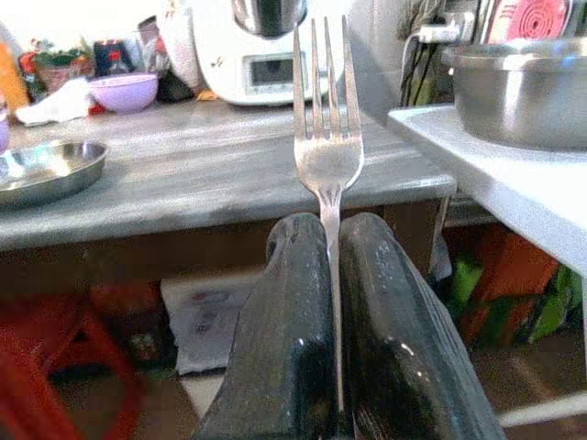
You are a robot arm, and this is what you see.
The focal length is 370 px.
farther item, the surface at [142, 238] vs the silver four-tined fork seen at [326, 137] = surface at [142, 238]
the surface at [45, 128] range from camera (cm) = 71
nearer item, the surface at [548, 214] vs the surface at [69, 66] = surface at [548, 214]
